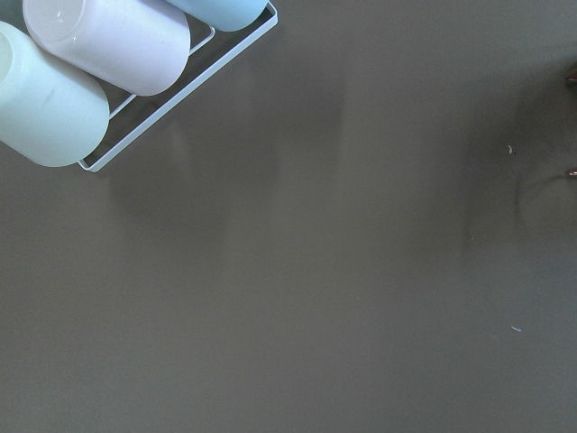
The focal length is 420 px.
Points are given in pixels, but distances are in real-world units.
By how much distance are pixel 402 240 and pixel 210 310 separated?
186mm

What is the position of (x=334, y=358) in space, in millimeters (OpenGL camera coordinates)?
(41, -126, -378)

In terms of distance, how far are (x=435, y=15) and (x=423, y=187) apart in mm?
163

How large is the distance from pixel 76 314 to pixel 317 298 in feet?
0.726

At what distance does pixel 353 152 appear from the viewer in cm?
38.7

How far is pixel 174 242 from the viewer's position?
385mm

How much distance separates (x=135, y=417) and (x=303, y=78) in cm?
34.6

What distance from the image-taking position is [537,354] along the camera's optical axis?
37.6cm

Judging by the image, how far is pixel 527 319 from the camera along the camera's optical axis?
378mm

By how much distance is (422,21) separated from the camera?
1.289 feet

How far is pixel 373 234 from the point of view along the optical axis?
383mm

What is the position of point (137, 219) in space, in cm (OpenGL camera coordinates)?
(-14.0, -0.1, -38.7)

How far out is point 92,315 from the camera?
38.3cm

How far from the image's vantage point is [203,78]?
1.278 ft

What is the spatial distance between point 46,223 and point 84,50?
7.82 inches

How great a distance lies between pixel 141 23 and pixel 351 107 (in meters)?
0.196

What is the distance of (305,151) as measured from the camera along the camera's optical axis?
38.8 centimetres

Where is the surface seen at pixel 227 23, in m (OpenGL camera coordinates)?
(-0.045, 0.143, -0.306)
